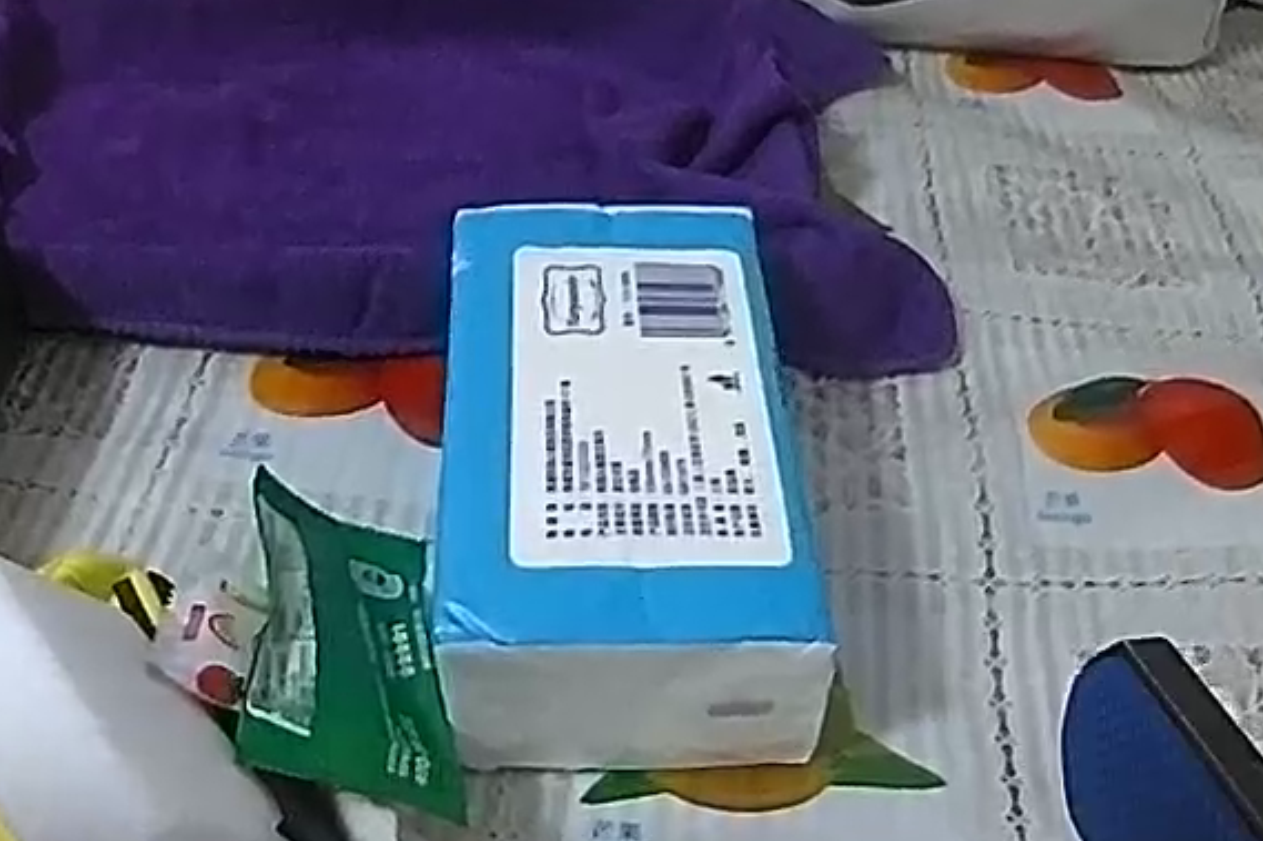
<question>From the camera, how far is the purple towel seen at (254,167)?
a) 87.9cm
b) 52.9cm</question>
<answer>b</answer>
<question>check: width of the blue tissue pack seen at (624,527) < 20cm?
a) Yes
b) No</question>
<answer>a</answer>
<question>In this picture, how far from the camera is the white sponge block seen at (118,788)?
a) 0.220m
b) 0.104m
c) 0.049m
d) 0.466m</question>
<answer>a</answer>
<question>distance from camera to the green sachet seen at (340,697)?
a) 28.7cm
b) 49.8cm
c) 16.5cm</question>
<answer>a</answer>
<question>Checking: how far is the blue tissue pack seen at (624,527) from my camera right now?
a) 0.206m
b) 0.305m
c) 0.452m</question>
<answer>b</answer>
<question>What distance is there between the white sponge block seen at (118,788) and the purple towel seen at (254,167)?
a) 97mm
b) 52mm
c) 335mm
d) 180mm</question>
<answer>c</answer>
